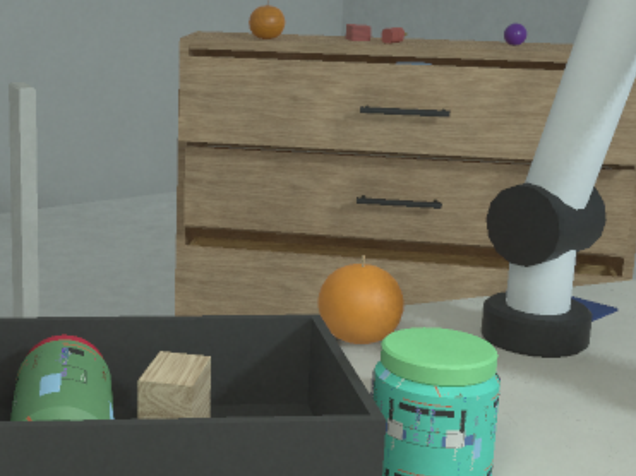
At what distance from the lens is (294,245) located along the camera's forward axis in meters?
2.137

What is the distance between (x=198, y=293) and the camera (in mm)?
1995

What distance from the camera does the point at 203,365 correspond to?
80.3 cm

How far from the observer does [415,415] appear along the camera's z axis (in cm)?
74.3

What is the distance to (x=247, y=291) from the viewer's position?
198.6 cm

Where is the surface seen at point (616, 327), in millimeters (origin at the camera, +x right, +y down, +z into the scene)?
(287, 87, 1140)

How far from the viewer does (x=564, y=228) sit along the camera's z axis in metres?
1.013

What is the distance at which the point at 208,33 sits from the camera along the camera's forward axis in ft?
7.011

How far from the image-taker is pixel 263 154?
199.3 cm

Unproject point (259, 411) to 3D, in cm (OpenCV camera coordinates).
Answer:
(-4.6, 13.6, 88.0)

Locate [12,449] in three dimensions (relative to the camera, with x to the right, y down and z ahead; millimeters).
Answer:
(-183, 128, 661)

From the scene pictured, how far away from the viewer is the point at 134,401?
2.865ft
